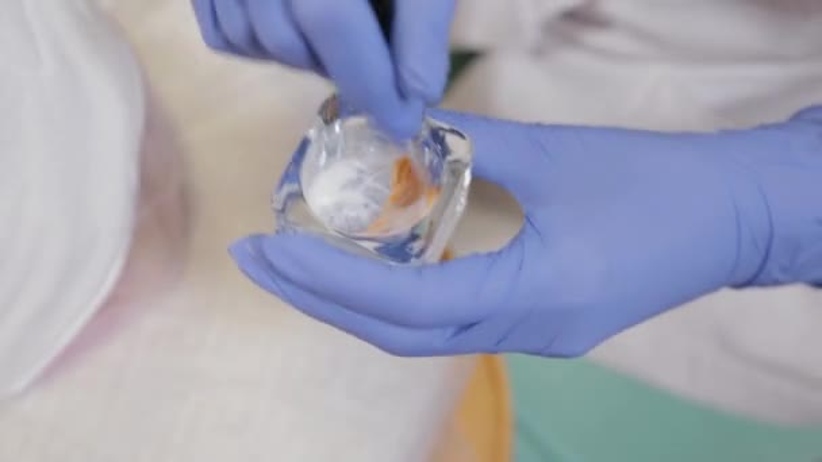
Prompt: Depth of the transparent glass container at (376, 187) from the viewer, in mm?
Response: 437 millimeters

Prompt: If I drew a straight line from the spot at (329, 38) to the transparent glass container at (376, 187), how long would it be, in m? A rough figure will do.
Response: 0.05 meters

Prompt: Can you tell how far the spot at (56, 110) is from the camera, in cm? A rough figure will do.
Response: 46 centimeters

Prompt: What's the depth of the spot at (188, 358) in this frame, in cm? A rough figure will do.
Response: 50 centimeters

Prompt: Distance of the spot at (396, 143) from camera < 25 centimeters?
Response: no

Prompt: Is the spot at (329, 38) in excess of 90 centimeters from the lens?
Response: no

